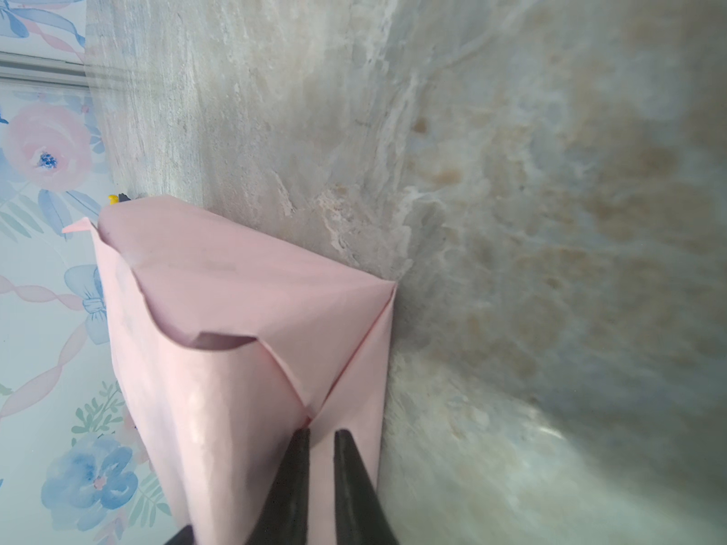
The camera is separated from the spot at (610,19) by 6.8 centimetres.
In this photo, of the spot at (487,320) and the spot at (604,91), the more distant one is the spot at (487,320).
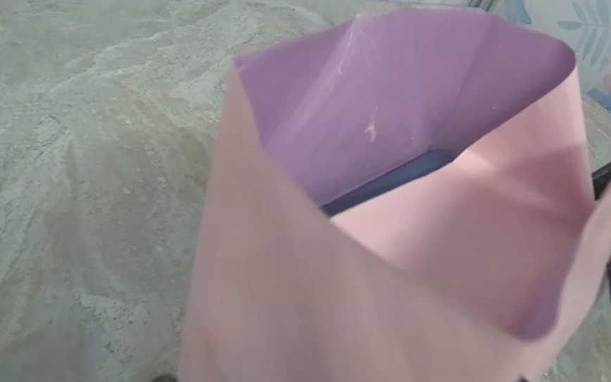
The camera is separated from the spot at (14,77) by 36.0 centimetres.
In this photo, of the spot at (60,90) and the spot at (168,42), the more distant one is the spot at (168,42).
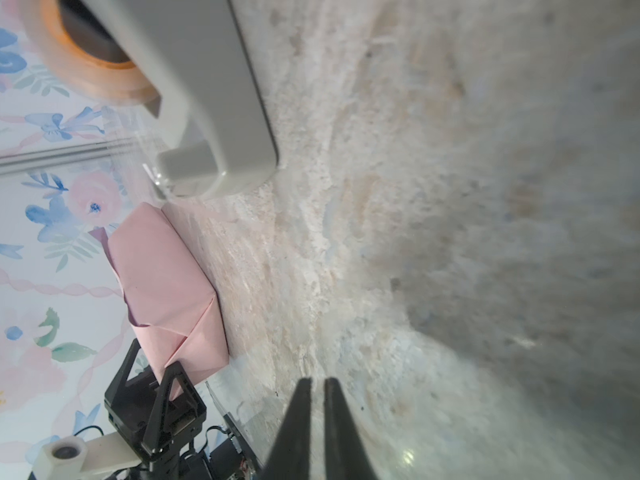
The camera is separated from the spot at (121,337) by 75.4 centimetres.
In this photo, of the spot at (65,197) and the spot at (411,366), the more distant one is the spot at (65,197).
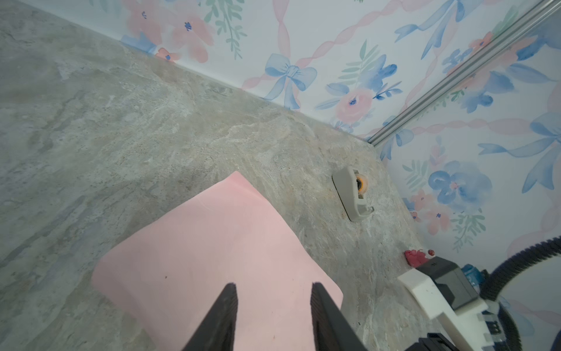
The camera is separated from the spot at (88,301) by 17.2 centimetres.
In this photo, of the spot at (466,199) and the spot at (88,78), the more distant one is the spot at (466,199).
